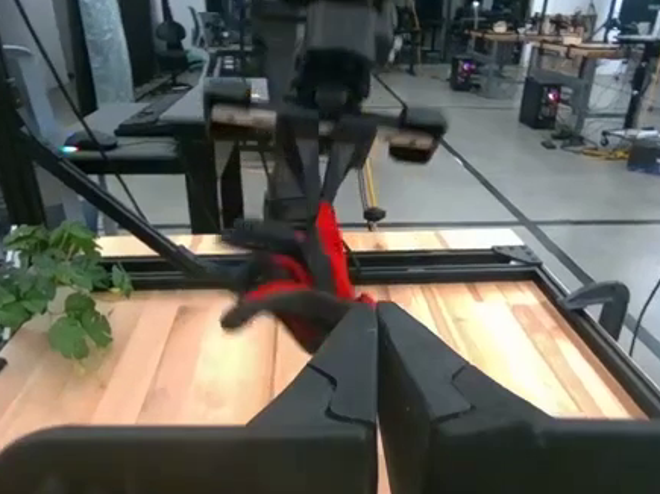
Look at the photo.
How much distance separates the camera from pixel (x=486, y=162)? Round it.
4.21 m
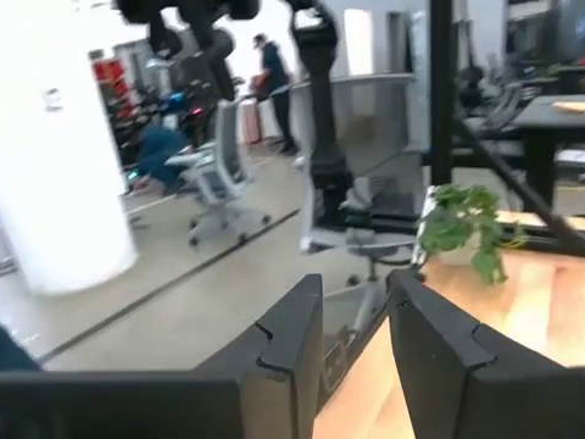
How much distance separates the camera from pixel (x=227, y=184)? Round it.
2.91 m
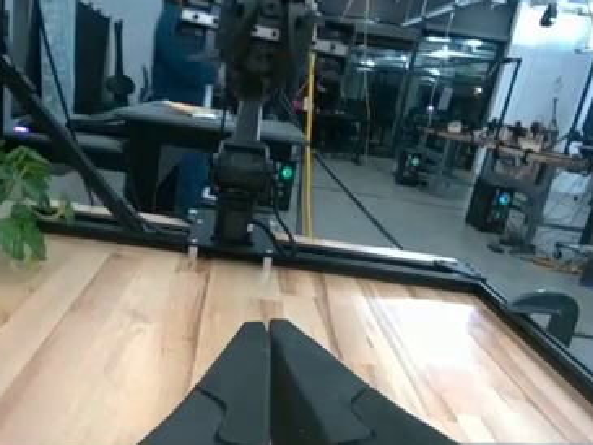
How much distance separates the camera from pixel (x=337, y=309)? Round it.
0.66 m
